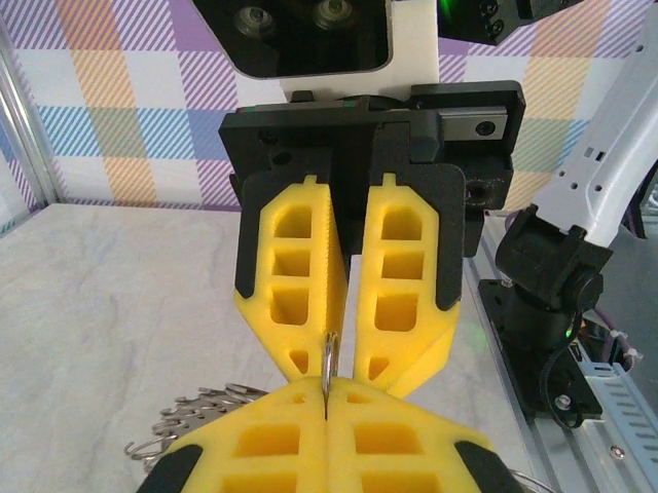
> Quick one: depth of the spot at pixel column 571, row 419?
approx. 0.358 metres
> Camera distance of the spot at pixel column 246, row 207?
approx. 0.117 metres
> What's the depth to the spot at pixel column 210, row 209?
approx. 0.765 metres
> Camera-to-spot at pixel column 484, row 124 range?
approx. 0.127 metres
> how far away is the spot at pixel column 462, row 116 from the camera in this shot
approx. 0.124 metres
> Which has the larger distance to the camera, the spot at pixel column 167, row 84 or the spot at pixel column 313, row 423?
the spot at pixel column 167, row 84
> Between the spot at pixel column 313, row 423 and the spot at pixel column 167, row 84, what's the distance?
approx. 0.699 metres
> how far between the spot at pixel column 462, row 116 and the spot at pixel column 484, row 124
approx. 0.008 metres
